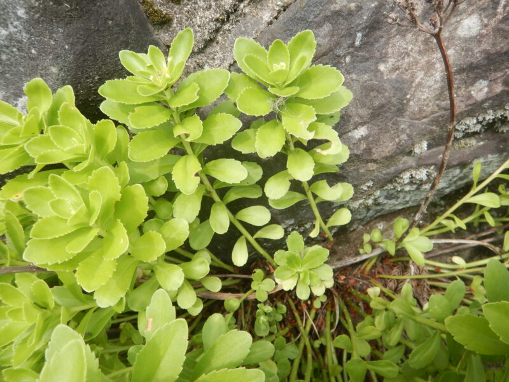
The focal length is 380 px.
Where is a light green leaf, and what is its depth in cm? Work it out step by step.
Location: (124, 92)
Edge pixels: (100, 87), (158, 99)
Size in pixels = √((158 - 100)² + (99 - 87)²) = 59 px
Actual size ≈ 3.7 cm
Depth = focal length · actual size / size in pixels = 380 · 3.7 / 59 = 23.8 cm
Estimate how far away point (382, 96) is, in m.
0.299
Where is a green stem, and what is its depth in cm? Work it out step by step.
Location: (228, 211)
Edge pixels: (181, 140), (273, 266)
Size in pixels = √((273 - 181)² + (266 - 140)²) = 156 px
Actual size ≈ 12.7 cm
Depth = focal length · actual size / size in pixels = 380 · 12.7 / 156 = 30.9 cm
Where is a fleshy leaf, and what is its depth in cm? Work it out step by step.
Location: (186, 174)
Edge pixels: (185, 193), (188, 155)
Size in pixels = √((188 - 185)² + (193 - 155)²) = 38 px
Actual size ≈ 2.5 cm
Depth = focal length · actual size / size in pixels = 380 · 2.5 / 38 = 25.0 cm
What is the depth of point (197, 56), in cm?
30.7
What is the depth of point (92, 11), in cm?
26.2
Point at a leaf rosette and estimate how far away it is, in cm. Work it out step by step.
Location: (303, 268)
Edge pixels: (286, 240), (323, 293)
Size in pixels = √((323 - 286)² + (293 - 240)²) = 65 px
Actual size ≈ 5.1 cm
Depth = focal length · actual size / size in pixels = 380 · 5.1 / 65 = 29.8 cm
